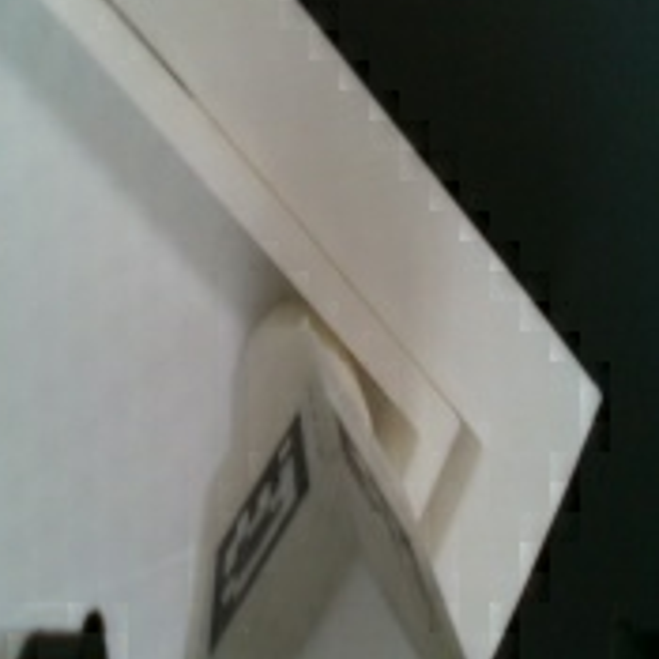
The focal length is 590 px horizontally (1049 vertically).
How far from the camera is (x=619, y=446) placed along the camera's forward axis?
6.65 inches

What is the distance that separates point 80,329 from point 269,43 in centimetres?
6.6

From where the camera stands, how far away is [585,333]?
0.163 meters

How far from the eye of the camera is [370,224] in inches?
4.93

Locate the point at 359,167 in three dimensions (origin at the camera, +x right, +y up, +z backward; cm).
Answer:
(0.6, 1.9, -12.3)

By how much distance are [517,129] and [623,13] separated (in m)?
0.031

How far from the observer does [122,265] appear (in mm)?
146

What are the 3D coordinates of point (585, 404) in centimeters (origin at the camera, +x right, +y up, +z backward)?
(5.8, -1.0, -13.7)

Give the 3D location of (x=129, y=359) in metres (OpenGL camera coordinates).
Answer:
(-0.050, -0.004, -0.149)

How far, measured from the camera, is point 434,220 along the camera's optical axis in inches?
4.99

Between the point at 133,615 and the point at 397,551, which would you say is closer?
the point at 397,551

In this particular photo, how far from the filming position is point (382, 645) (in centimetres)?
6.5

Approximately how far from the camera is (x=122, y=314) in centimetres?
14.8

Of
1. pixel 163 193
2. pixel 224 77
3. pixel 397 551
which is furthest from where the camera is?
pixel 163 193

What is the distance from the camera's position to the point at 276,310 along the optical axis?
14.9 centimetres

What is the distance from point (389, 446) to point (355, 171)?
0.119ft

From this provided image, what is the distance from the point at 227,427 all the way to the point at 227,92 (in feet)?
0.180

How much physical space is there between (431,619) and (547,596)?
0.340 feet

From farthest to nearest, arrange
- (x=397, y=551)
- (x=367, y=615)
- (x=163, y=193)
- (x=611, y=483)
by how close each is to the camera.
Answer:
(x=611, y=483), (x=163, y=193), (x=397, y=551), (x=367, y=615)

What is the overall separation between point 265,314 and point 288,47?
0.044 meters

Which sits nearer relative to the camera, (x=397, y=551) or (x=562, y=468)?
(x=397, y=551)

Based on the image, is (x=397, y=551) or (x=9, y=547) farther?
(x=9, y=547)

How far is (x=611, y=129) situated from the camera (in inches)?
6.20
